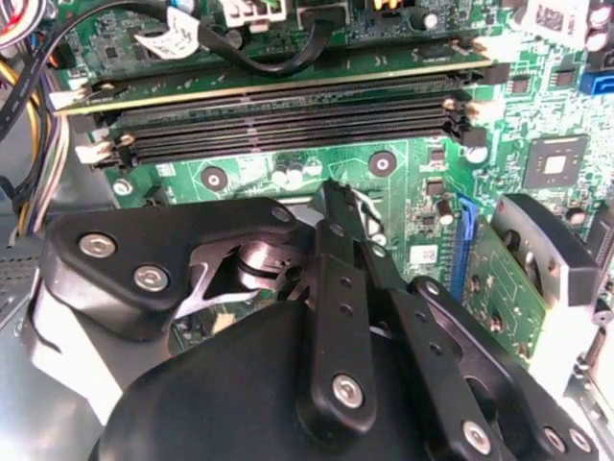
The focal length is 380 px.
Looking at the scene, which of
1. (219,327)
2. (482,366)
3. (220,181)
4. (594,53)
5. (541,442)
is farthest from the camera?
(219,327)

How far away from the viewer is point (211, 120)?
153 millimetres

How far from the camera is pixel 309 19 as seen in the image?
4.62 inches

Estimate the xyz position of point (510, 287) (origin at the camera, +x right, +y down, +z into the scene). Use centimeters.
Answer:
(7.3, 2.1, 13.5)

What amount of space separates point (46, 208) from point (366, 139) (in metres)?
0.148

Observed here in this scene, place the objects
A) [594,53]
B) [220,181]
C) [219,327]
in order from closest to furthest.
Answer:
[594,53] < [220,181] < [219,327]

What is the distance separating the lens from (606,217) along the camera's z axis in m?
0.165

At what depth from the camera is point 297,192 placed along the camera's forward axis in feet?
0.575

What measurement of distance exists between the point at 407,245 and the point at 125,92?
0.139 metres

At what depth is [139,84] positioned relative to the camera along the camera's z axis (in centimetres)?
13.5

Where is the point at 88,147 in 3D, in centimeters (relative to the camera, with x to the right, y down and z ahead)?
(-8.5, -3.2, 14.8)

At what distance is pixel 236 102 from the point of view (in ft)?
0.482

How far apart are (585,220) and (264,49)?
0.162 m

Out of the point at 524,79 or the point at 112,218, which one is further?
the point at 524,79

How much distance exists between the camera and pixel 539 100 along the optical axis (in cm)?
14.7

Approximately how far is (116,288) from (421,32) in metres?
0.131

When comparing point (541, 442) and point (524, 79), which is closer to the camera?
point (541, 442)

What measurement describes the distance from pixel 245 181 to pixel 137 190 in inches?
2.06

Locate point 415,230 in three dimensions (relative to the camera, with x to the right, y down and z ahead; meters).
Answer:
(0.053, 0.001, 0.184)

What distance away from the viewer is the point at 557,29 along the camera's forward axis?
0.079 meters

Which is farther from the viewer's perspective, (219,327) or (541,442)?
(219,327)

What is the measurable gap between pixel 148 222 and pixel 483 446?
3.10 inches

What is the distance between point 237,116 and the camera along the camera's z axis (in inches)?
5.99
